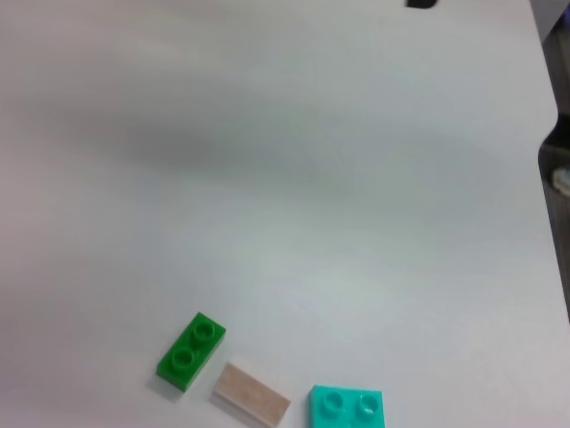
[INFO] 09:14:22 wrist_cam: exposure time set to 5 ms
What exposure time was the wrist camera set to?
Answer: 5 ms
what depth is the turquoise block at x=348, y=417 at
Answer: It's 24.9 centimeters away.
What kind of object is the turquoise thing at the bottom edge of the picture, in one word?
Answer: Brick
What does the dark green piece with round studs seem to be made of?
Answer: It seems to be made of plastic.
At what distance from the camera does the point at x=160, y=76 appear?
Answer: Close to 35.9 centimeters.
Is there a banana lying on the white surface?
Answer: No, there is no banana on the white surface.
